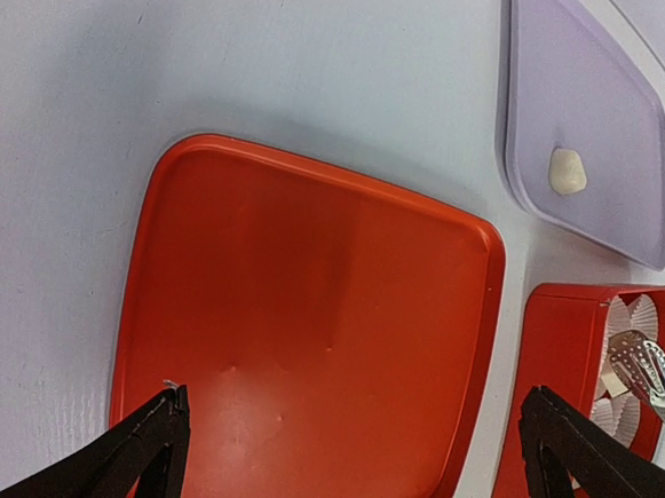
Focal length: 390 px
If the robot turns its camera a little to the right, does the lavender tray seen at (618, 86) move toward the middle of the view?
Yes

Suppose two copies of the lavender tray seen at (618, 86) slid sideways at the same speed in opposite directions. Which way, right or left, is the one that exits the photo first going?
Right

